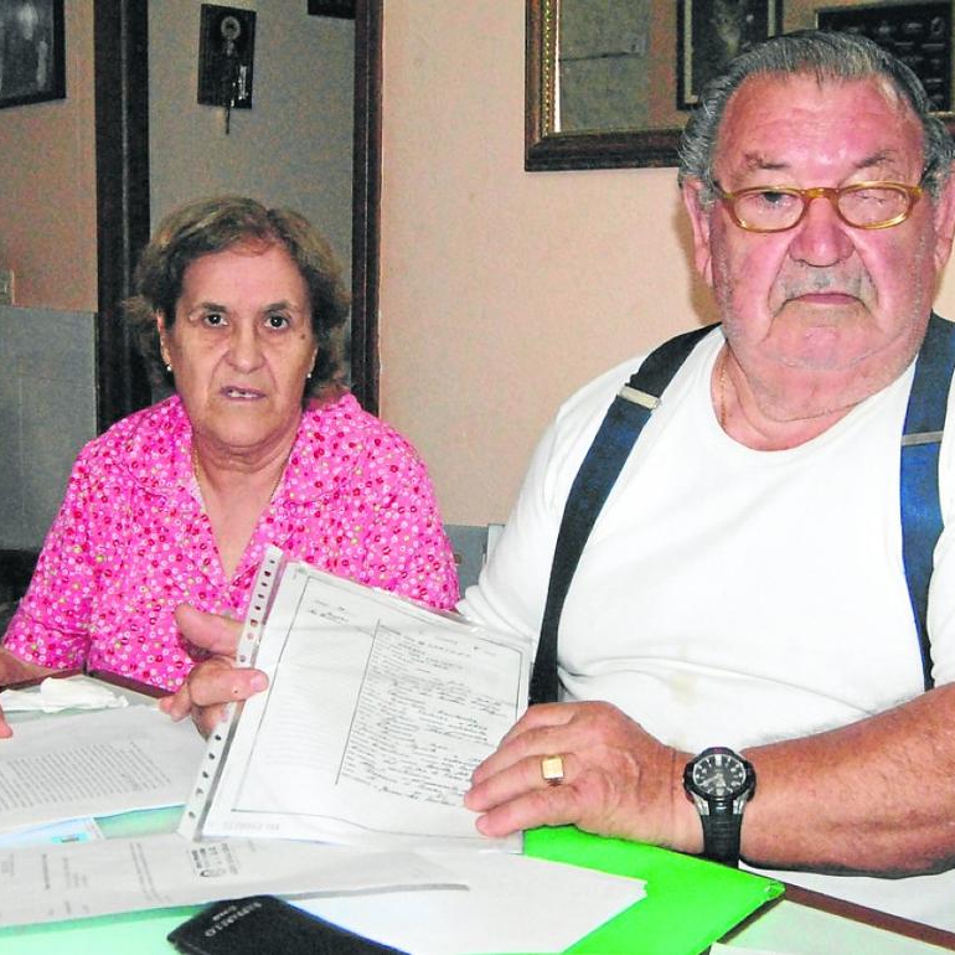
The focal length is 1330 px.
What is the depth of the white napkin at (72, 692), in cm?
145.1
